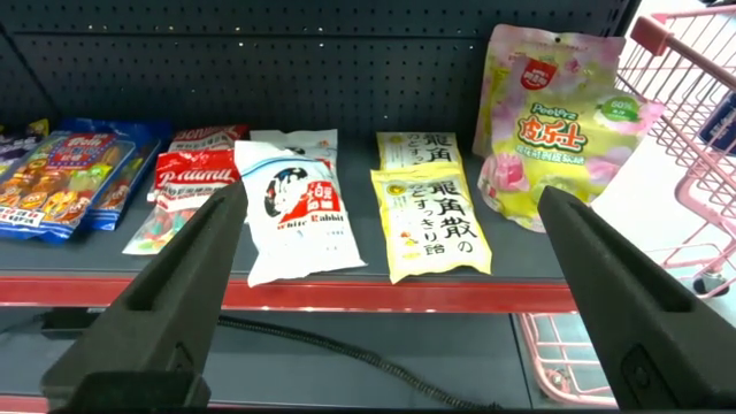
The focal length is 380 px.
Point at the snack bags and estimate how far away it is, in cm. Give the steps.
Location: (431, 219)
Edge pixels: (385, 231), (474, 214)
Apparent size = sqrt((474 - 385)^2 + (231 - 214)^2) = 91 px
True size ≈ 12.1 cm
Distance = focal length * true size / apparent size = 380 * 12.1 / 91 = 50.5 cm
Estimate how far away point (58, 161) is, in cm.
54.8
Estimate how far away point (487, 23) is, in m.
0.509
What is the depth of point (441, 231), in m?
0.476
